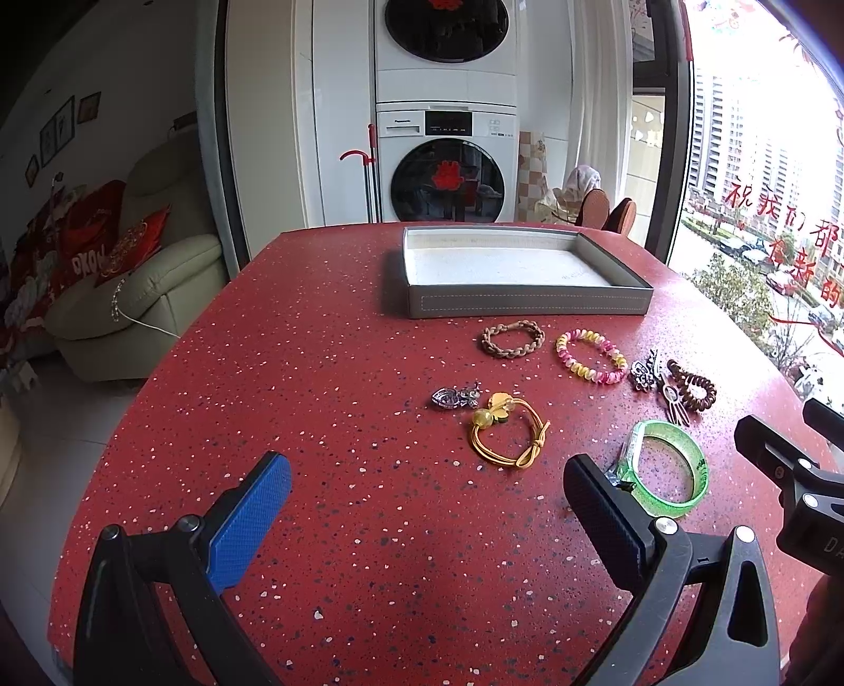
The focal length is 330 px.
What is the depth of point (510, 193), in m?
1.28
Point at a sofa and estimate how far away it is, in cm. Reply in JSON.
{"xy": [148, 296], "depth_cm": 69.5}
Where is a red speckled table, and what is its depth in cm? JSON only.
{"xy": [343, 529], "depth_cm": 15.7}
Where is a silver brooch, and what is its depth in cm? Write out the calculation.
Location: (454, 397)
Endpoints: (431, 401), (480, 395)
Apparent size = √((480 - 431)² + (401 - 395)²) = 49 px
True size ≈ 3.5 cm
Depth = focal length × true size / apparent size = 330 × 3.5 / 49 = 23.6 cm
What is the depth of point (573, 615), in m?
0.11
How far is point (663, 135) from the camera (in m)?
0.73
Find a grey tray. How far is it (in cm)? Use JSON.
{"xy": [528, 305], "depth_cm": 31.5}
